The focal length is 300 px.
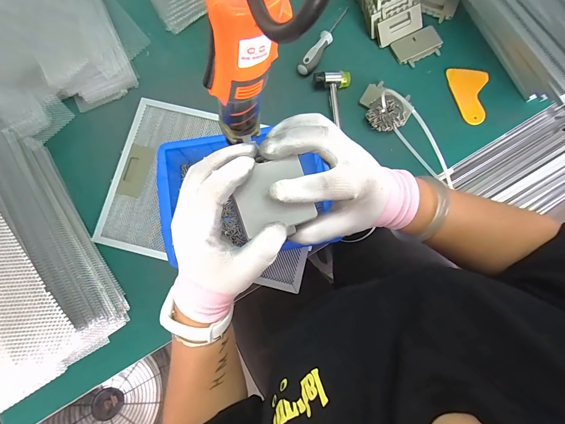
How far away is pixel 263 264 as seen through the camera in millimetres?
236

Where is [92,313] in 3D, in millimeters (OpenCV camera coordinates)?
(-259, 138, 409)

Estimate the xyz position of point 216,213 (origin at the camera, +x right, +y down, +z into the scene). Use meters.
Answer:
(-0.049, 0.001, 0.222)

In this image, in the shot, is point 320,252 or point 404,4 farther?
point 320,252

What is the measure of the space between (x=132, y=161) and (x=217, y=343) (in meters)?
0.35

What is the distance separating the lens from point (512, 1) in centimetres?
43.8

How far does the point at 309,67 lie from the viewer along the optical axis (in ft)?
1.69

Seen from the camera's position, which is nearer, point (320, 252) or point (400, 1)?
point (400, 1)

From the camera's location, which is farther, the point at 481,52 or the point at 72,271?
the point at 481,52

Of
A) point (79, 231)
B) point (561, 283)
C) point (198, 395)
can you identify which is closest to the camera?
point (561, 283)

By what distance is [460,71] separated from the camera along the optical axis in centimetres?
51.7

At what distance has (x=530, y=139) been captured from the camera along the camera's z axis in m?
0.77

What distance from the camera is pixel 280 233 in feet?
0.75

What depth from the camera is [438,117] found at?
53.4 centimetres

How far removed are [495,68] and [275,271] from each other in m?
0.52

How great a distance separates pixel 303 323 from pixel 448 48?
0.55 metres

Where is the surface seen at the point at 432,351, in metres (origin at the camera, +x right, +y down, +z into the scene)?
(0.114, 0.106, 0.231)

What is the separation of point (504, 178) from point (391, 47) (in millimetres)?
611

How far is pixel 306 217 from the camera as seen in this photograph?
0.25 metres

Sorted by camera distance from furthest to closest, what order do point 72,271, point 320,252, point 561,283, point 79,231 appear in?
point 320,252
point 79,231
point 72,271
point 561,283

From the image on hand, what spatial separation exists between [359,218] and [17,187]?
455mm

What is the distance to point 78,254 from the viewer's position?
1.447 feet

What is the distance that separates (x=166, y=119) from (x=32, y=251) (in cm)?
27.7
